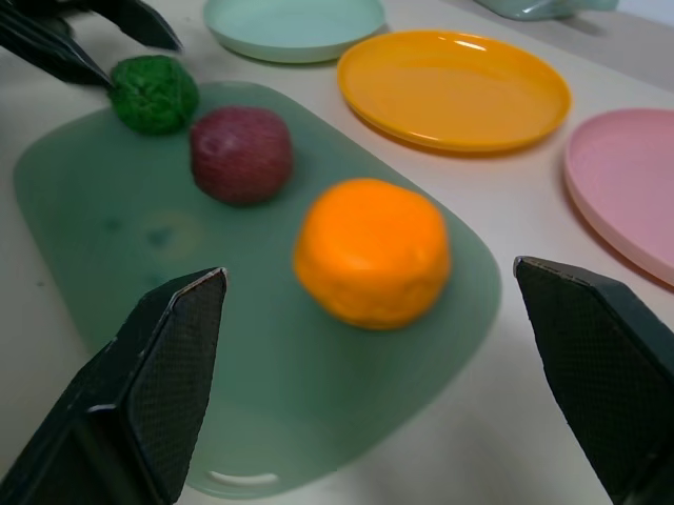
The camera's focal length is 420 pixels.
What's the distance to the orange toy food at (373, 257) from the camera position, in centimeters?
It's roughly 17.3 cm from the lens.
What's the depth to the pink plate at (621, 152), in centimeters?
I'd estimate 31.2 cm.
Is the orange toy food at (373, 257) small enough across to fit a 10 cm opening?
yep
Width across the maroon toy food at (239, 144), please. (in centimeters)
Roughly 5.8 cm.
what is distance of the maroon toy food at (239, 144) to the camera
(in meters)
Depth: 0.230 m.
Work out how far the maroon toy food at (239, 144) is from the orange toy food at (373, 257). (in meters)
It comes to 0.108 m.
